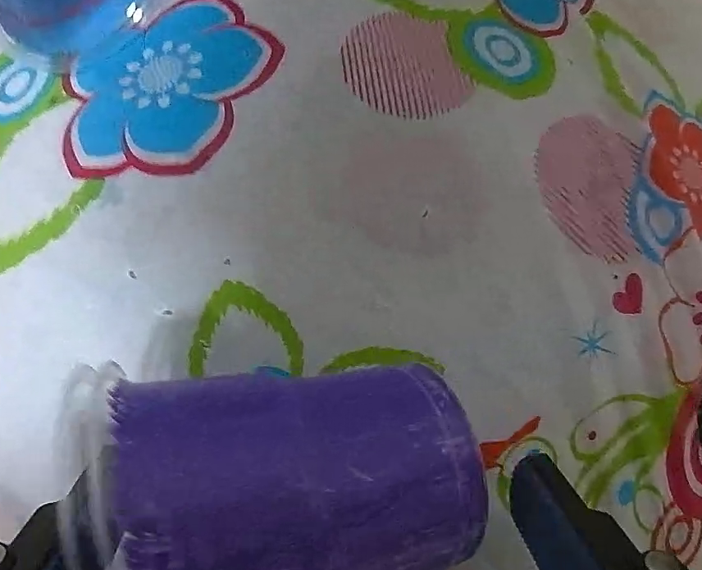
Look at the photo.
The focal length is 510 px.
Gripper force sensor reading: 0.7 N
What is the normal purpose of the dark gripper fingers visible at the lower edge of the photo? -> They are normally used to grasp and hold objects.
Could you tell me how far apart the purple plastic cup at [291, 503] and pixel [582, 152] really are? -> 171 millimeters
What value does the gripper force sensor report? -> The gripper force sensor reports 0.7 N.
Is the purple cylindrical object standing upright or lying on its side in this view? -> Lying on its side.
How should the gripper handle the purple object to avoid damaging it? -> It should apply a gentle, even grip so that the object is neither crushed nor dropped.
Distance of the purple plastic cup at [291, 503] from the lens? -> 82 millimeters
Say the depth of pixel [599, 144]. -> 185 millimeters
